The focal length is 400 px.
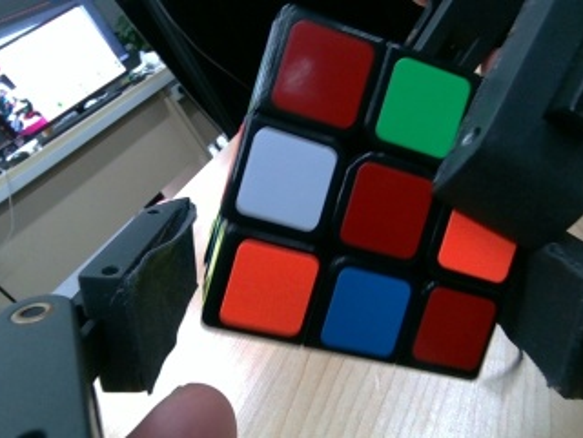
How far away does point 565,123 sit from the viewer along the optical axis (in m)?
0.06

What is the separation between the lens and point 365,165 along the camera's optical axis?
0.10 metres

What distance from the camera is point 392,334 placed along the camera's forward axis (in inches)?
3.97

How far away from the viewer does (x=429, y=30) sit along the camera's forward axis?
0.425 feet

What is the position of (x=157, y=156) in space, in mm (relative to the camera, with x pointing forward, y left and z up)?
(1810, 611, 288)

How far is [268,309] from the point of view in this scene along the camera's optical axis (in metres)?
0.10

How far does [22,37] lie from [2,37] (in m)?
0.12

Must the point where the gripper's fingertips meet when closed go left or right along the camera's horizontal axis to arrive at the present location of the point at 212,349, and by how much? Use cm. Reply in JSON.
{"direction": "left", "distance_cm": 6.3}

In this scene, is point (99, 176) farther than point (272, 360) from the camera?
Yes

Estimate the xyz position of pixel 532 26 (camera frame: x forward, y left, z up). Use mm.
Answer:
(64, -40, 32)

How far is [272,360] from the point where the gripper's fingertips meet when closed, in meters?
0.15

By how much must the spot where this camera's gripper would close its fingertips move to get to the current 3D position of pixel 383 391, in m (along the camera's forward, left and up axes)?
(0.073, -0.033, -0.079)

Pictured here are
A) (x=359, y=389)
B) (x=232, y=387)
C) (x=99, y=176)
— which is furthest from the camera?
(x=99, y=176)

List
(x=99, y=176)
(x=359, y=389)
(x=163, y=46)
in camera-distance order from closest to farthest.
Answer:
1. (x=359, y=389)
2. (x=163, y=46)
3. (x=99, y=176)

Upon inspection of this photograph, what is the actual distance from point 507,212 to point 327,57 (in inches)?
2.11

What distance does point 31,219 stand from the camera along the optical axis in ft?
4.56

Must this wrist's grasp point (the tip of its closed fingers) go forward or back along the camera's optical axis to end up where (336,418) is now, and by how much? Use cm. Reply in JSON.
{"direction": "forward", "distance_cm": 7.3}

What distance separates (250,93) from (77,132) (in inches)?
26.95

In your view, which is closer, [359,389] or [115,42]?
[359,389]

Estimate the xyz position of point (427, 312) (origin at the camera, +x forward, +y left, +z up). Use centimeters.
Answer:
(10.0, -3.5, -2.4)

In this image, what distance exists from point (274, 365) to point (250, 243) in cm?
15.4

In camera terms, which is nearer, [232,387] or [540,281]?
[540,281]

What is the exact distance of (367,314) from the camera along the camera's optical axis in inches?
3.94

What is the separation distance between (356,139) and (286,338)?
0.05 m

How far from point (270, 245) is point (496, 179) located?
5.3cm

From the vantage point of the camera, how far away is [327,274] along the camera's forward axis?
0.323 feet

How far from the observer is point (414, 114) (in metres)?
0.10
